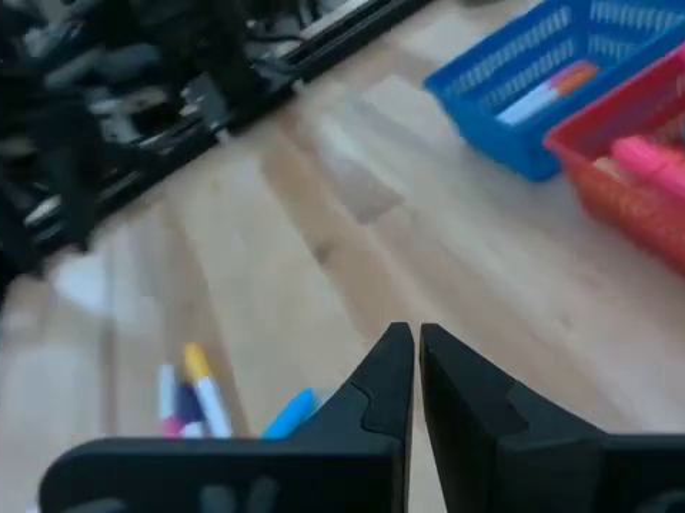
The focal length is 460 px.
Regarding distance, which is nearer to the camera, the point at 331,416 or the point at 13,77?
the point at 331,416

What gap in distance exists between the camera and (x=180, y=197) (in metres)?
0.519

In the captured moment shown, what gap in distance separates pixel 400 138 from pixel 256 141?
192mm

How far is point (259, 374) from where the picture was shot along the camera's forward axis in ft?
0.998

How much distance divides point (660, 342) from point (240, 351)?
0.822ft

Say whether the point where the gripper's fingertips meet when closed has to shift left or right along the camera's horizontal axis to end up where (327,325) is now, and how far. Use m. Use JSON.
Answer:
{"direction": "left", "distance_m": 0.026}

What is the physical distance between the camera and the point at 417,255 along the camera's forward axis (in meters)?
0.310

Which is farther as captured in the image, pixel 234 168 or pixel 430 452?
pixel 234 168

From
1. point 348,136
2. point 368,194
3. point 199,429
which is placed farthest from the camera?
point 348,136

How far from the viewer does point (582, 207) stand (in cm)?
27.0

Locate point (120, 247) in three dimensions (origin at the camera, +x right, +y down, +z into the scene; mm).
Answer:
(-235, -10, 503)

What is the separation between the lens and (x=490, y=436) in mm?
59

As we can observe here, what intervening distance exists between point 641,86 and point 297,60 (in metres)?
0.436

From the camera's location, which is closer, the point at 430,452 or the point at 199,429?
the point at 430,452

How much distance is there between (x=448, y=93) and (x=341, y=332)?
0.646 feet

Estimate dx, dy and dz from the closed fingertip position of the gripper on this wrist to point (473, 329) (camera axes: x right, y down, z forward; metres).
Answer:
(0.056, 0.022, 0.148)

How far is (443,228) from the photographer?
0.316 m

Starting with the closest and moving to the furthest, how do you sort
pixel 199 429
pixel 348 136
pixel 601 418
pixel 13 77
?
pixel 601 418, pixel 13 77, pixel 199 429, pixel 348 136

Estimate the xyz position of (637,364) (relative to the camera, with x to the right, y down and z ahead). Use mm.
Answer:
(137, 50, 206)

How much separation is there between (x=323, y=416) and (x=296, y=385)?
0.230 meters

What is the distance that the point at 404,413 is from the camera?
0.211ft

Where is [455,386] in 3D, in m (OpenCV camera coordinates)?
(0.018, 0.021, 0.073)

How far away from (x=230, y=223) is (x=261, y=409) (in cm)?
20.6

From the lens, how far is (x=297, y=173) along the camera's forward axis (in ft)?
1.465

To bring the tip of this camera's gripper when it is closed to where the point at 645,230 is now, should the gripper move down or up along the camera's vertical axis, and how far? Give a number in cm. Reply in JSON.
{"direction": "up", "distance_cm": 3.2}

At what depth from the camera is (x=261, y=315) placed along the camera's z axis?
1.113 ft

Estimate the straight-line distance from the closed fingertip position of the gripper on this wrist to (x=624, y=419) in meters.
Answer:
0.147
